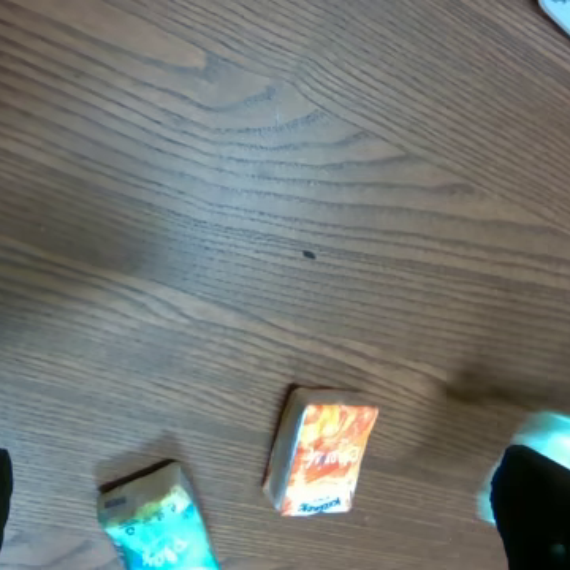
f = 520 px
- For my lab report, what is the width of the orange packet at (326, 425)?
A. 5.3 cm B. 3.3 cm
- A.
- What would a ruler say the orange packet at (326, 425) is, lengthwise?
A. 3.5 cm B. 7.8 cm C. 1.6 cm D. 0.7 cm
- B.
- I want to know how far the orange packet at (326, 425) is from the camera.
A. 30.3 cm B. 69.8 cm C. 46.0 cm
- A.
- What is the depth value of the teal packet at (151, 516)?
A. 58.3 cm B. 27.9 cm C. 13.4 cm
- B.
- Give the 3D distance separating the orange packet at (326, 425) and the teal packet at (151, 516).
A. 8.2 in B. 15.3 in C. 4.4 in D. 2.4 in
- C.
